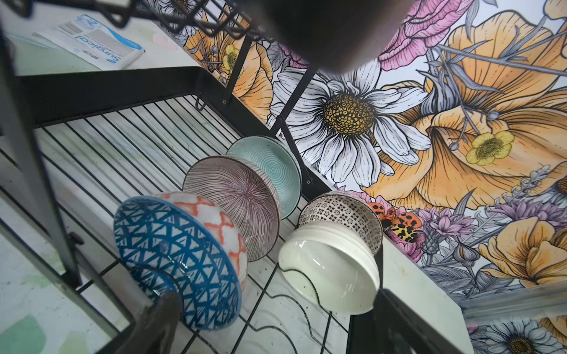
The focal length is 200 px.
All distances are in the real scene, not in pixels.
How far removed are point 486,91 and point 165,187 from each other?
51.2cm

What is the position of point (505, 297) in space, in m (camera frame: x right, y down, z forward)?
(0.545, 0.243, 0.472)

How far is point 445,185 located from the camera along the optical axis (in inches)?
16.29

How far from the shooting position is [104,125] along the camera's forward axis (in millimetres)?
253

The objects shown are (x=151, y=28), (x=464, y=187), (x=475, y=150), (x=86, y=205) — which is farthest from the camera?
(x=151, y=28)

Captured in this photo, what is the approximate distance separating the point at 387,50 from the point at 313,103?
15.3cm

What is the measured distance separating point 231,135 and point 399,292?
0.438 meters

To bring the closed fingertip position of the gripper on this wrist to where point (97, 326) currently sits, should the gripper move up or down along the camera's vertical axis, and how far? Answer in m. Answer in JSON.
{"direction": "down", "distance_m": 0.054}

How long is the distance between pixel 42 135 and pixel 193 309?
0.236 m

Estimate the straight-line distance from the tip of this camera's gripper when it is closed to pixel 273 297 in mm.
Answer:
172

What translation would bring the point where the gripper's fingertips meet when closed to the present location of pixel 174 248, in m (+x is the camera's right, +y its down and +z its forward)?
(-0.099, 0.005, 0.099)

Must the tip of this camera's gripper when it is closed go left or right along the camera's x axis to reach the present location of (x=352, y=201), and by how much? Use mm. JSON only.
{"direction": "right", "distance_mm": 99}

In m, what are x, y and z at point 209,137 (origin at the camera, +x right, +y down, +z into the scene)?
(-0.117, -0.080, 0.339)

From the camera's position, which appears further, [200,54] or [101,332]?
[200,54]

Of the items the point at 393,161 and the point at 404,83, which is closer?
the point at 404,83

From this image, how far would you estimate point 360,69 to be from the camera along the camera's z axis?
1.227ft

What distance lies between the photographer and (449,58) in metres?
0.323

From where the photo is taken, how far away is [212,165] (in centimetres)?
21.1

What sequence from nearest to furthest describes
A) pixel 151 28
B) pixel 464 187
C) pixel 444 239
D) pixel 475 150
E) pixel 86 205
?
pixel 86 205, pixel 475 150, pixel 464 187, pixel 151 28, pixel 444 239

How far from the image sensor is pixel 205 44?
0.474 metres

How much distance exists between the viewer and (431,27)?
0.315 meters

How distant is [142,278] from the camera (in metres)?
0.179

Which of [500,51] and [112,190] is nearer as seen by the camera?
[112,190]

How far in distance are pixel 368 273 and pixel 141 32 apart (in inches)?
22.10

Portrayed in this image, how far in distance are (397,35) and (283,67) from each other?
212 millimetres

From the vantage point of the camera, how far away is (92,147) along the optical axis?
0.232 meters

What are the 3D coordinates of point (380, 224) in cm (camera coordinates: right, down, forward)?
(13.2, 4.5, 25.5)
